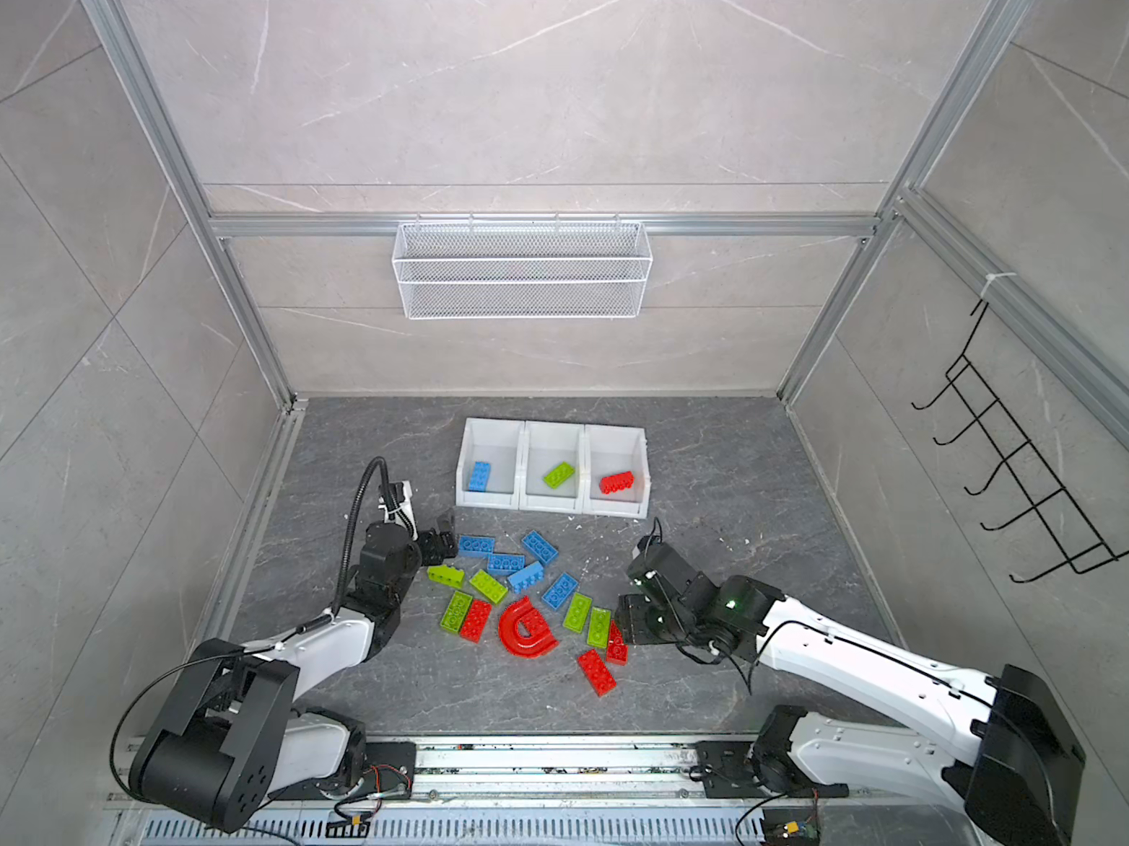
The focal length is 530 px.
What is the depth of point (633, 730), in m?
0.789
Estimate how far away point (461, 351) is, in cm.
117.4
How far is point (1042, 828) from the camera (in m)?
0.402
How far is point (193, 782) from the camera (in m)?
0.413
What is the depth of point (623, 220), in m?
0.915
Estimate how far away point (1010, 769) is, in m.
0.389
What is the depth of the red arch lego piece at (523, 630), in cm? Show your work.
Real size ~ 9.9 cm
Edges: (506, 604), (540, 656)
Size in pixels = sqrt((540 - 506)**2 + (656 - 604)**2) = 62 px
Depth = focal length * real size / size in pixels = 530 * 9.9 / 62 = 84.6 cm
